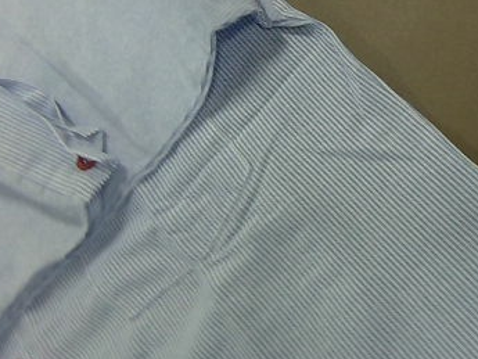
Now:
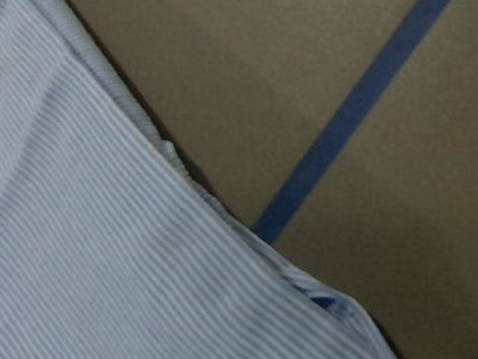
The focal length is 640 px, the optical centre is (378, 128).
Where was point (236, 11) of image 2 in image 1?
out of view
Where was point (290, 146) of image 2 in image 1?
out of view
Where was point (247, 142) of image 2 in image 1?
out of view
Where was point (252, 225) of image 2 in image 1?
out of view
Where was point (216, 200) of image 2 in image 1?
out of view
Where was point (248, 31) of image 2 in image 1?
out of view
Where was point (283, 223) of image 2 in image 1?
out of view
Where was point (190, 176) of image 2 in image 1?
out of view
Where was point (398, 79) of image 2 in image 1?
out of view
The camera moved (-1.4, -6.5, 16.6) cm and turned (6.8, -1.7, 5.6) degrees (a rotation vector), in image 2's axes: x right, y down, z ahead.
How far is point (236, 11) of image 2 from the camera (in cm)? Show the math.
In image 1: out of view, so can't triangulate
Estimated depth: about 24.7 cm
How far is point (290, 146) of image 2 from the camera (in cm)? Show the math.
In image 1: out of view, so can't triangulate
Estimated depth: about 22.2 cm
